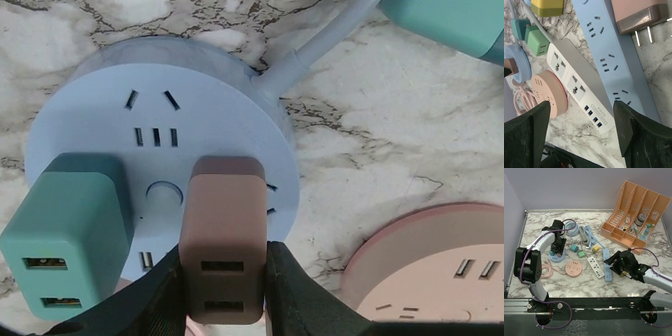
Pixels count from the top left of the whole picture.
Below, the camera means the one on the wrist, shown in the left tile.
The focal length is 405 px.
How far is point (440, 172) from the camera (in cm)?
18.7
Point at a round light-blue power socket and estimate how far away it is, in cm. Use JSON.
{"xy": [157, 111], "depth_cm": 13.8}
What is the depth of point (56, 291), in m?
0.126
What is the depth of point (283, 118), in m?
0.157
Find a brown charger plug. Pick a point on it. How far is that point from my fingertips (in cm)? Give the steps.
Where the fingertips would meet: at (228, 250), depth ≈ 14.9 cm
Brown charger plug: at (223, 213), depth ≈ 12.4 cm
Ahead = object depth − fingertip depth = 12.4 − 14.9 = -2.5 cm
Right of the fingertips ≈ 0.0 cm
Down from the fingertips ≈ -1.4 cm
Straight-line distance = √(ahead² + right² + down²) = √((-2.5)² + 0.0² + (-1.4)²) = 2.9 cm
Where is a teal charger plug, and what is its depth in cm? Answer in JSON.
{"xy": [69, 232], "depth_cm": 11.6}
